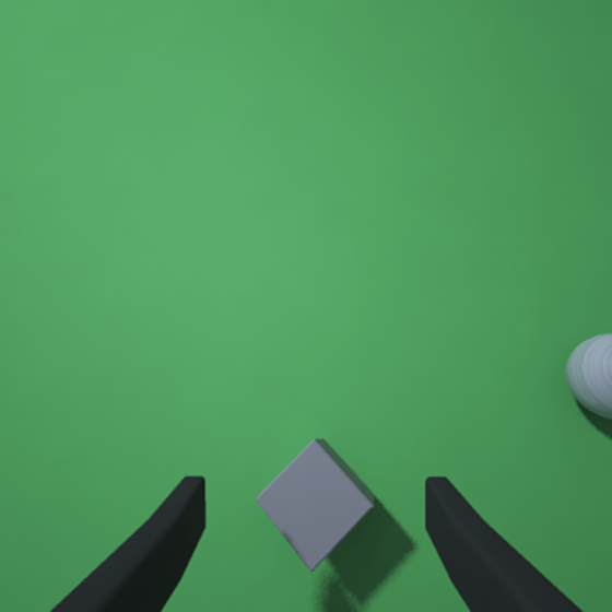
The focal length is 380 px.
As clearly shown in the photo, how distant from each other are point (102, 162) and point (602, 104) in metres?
0.360

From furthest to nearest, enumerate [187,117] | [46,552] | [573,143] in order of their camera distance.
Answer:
1. [187,117]
2. [573,143]
3. [46,552]

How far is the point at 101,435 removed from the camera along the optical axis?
23.0cm

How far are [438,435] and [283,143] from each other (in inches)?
8.70

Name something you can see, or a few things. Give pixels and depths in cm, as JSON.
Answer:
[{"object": "block", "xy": [316, 502], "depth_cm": 16.5}]

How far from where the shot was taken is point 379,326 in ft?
0.732

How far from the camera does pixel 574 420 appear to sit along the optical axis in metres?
0.191

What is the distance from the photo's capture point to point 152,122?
307 mm

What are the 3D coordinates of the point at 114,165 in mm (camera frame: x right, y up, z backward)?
(-152, 111, -299)

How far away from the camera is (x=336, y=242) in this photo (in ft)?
0.805

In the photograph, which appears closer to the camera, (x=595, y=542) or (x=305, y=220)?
(x=595, y=542)

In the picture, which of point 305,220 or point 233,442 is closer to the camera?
point 233,442

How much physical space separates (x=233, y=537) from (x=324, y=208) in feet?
0.664

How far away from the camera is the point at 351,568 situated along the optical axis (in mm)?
187

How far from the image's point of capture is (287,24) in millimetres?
318

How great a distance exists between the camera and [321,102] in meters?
0.285

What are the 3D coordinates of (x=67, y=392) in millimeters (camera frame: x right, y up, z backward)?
(-153, -56, -243)

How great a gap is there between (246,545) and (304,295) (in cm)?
14.1
